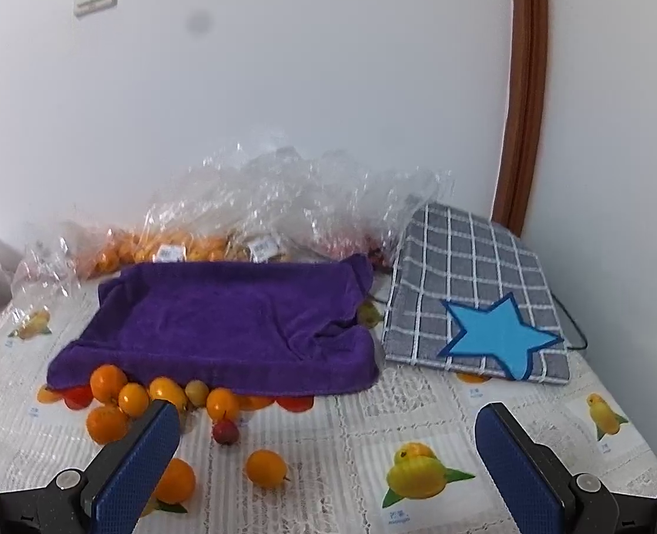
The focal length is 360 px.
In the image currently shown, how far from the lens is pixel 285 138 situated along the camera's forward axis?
0.619m

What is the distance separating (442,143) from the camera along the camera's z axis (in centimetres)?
65.7

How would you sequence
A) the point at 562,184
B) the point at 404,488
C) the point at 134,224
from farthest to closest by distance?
the point at 134,224 → the point at 562,184 → the point at 404,488

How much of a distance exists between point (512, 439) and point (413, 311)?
376 mm

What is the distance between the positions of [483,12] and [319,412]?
747 millimetres

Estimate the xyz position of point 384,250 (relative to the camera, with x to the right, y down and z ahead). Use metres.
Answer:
(0.083, -0.025, 0.538)

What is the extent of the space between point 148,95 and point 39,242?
0.320 meters

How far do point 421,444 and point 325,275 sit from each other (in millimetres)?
277

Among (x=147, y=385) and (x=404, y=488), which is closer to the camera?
(x=404, y=488)

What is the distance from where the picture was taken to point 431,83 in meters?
0.601

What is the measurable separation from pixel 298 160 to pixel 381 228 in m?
0.208

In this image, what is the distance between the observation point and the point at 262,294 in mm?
495

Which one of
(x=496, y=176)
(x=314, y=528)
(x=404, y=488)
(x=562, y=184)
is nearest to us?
(x=314, y=528)

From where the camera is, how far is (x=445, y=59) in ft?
1.899

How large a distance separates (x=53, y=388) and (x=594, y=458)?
601 millimetres

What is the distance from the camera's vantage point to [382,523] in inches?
8.95

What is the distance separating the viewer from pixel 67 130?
0.532 metres

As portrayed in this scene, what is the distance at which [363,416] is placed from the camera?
32.8 cm

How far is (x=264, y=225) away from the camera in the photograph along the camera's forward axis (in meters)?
0.578

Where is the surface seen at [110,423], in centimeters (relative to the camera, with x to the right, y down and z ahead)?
(-20.2, 13.9, 26.6)

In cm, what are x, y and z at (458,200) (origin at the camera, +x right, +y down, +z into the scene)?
(27.0, -14.3, 71.8)

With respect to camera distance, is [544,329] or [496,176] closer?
[544,329]

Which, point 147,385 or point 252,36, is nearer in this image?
point 147,385
